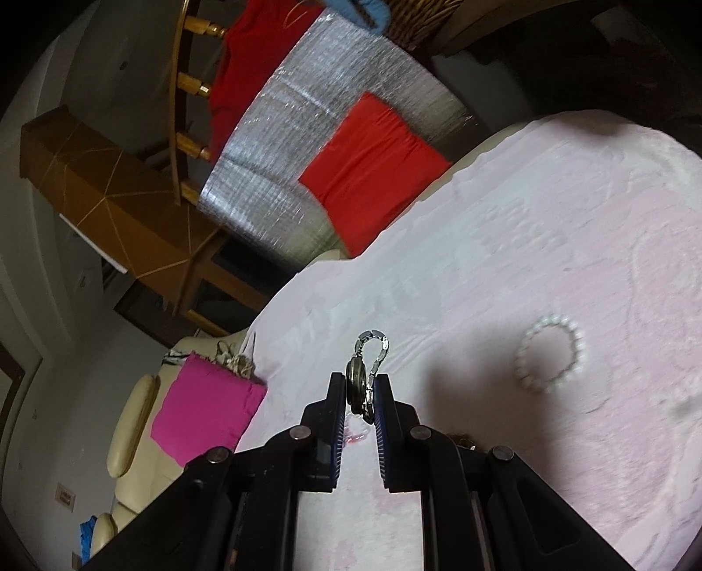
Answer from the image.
Prompt: Which one is more distant from the lens: the surface at (311, 242) or the surface at (224, 457)?
Response: surface at (311, 242)

Prompt: Which one is more distant from the lens: the surface at (470, 206) or the surface at (175, 223)?
Response: surface at (175, 223)

Prompt: Which one is more distant from the lens: the surface at (294, 165) or the surface at (288, 307)?
Response: surface at (294, 165)

Prompt: distance camera the surface at (404, 299)
I need it in cm. Leave out the unit.
Response: 38.3

